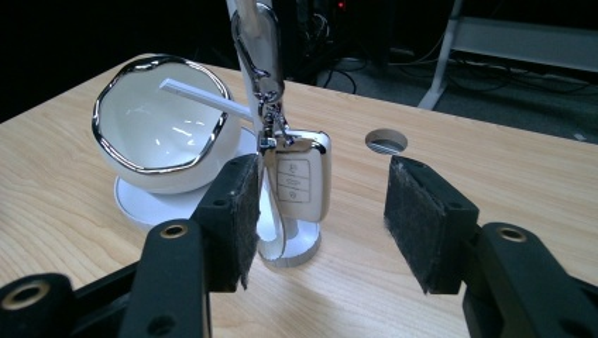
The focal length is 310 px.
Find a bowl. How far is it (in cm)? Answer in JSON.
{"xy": [167, 137], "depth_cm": 33.6}
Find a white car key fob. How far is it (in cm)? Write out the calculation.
Location: (299, 178)
Endpoints: (271, 176), (330, 176)
Size in pixels = 330 − 271 = 59 px
Physical size ≈ 3.5 cm
Distance from the camera = focal length × physical size ÷ size in pixels = 310 × 3.5 ÷ 59 = 18.4 cm
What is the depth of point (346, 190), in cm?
31.5
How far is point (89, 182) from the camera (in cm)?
36.1
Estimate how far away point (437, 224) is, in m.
0.074
